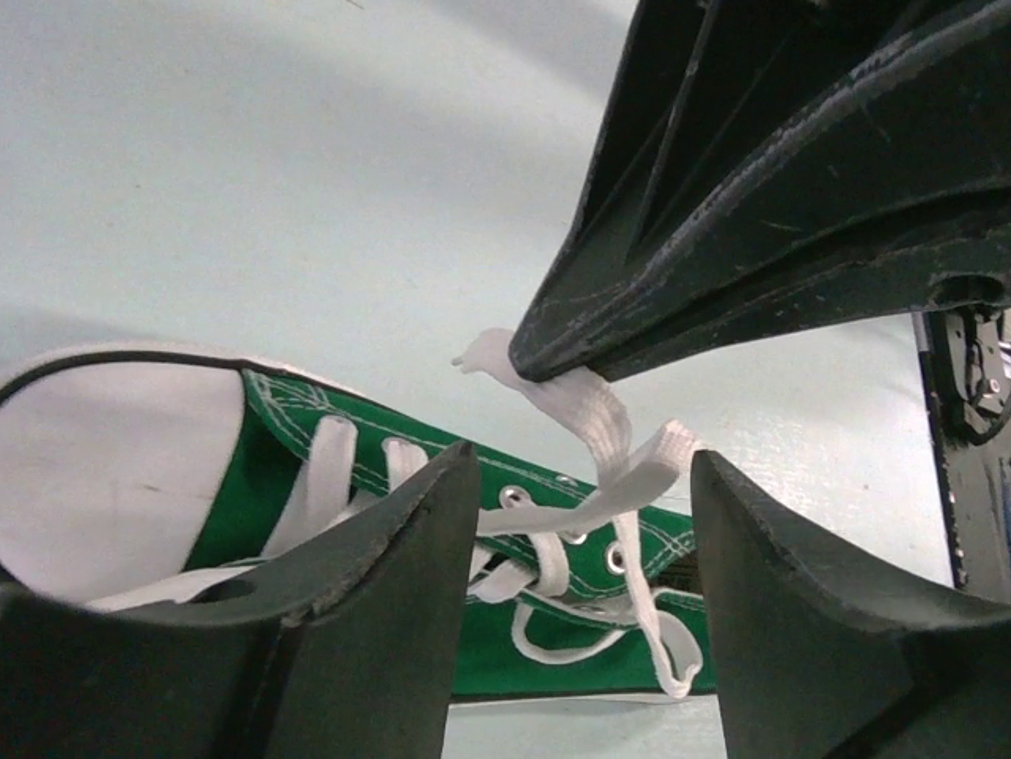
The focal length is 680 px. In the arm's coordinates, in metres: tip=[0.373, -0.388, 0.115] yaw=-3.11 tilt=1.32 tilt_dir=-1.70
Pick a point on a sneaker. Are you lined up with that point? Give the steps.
Sneaker: at (135, 465)
Going straight down, the gripper lands at: (578, 461)
Error right in the image ≈ -0.084 m
Error up in the image ≈ 0.002 m
Image right, in the arm's axes = (cos(yaw), sin(yaw)) = (cos(-3.11), sin(-3.11)) = (-1.000, -0.032)
Image up, in the arm's axes = (-sin(yaw), cos(yaw)) = (0.032, -1.000)
Move = error right × image right + error up × image up = -0.084 × (-1.000, -0.032) + 0.002 × (0.032, -1.000) = (0.084, 0.001) m
Target = tip + move = (0.373, -0.388) + (0.084, 0.001) = (0.457, -0.387) m
Length of the move = √(0.084² + 0.001²) = 0.084 m
Lined up (within 0.02 m)? 0.084 ≥ 0.02, so no
